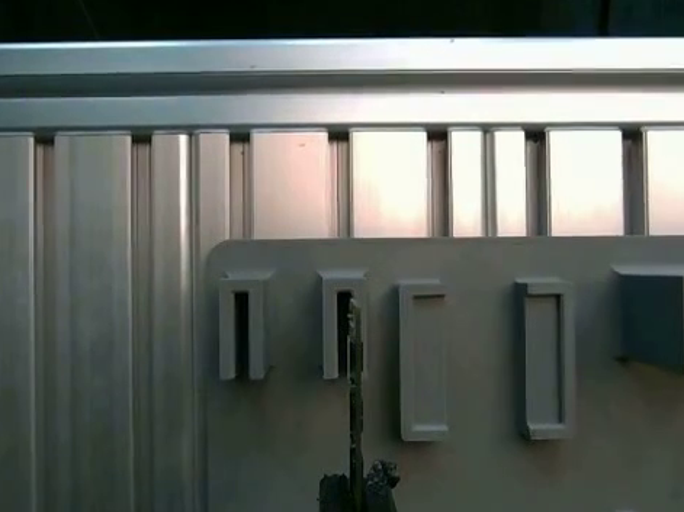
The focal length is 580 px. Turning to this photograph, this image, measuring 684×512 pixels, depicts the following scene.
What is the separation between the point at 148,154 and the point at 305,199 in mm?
67

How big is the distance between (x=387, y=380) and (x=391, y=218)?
0.064 m

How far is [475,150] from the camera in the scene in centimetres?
23.5

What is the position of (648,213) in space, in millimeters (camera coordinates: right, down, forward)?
(124, -17, 238)

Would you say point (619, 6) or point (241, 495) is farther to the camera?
point (619, 6)

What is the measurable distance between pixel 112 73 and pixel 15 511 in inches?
7.10

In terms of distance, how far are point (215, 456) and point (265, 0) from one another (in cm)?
101.5

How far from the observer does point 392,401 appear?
22.4cm

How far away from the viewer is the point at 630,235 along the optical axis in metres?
0.240

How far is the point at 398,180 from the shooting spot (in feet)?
0.762

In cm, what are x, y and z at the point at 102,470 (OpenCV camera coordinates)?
(-9.6, 8.6, 22.4)

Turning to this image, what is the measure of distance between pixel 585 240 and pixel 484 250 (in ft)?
0.135

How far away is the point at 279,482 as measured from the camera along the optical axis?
8.77 inches

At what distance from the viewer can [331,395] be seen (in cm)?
22.4

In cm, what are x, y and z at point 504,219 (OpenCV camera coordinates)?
(6.5, -1.5, 23.4)

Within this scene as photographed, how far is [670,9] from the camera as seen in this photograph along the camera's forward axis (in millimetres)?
1116

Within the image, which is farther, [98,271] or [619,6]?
[619,6]

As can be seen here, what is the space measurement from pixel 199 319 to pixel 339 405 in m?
0.064

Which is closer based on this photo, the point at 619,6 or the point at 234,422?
the point at 234,422

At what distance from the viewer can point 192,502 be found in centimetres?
22.5

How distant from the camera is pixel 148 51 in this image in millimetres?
227
